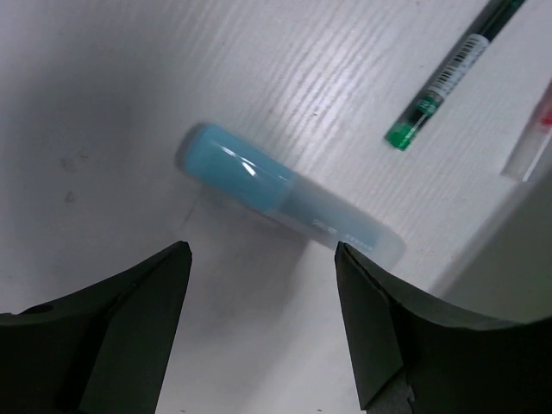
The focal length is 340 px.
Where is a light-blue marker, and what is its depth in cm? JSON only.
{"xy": [290, 198], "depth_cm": 16.1}
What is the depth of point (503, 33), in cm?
15.4
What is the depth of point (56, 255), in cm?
15.7
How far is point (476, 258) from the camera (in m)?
0.20
